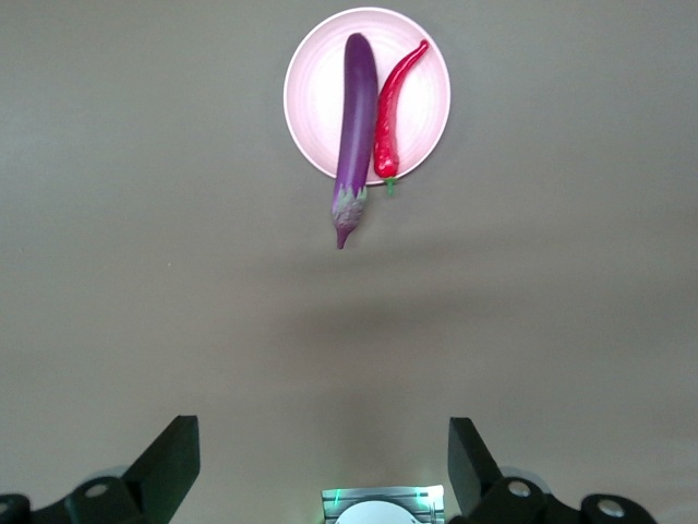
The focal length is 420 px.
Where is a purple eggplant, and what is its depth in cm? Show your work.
Position in the image: (360, 115)
Edge pixels: (348, 234), (364, 37)
Apparent span = √((364 - 348)² + (234 - 37)²) = 198 px
Physical span ≈ 23.0 cm
Distance = focal length · physical span / apparent span = 420 · 23.0 / 198 = 48.8 cm
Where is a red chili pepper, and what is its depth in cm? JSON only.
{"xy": [386, 161], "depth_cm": 50.5}
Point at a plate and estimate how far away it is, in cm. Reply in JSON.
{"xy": [313, 86], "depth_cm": 51.7}
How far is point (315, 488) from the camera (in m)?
0.674
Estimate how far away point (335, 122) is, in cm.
52.7
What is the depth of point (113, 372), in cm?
64.7
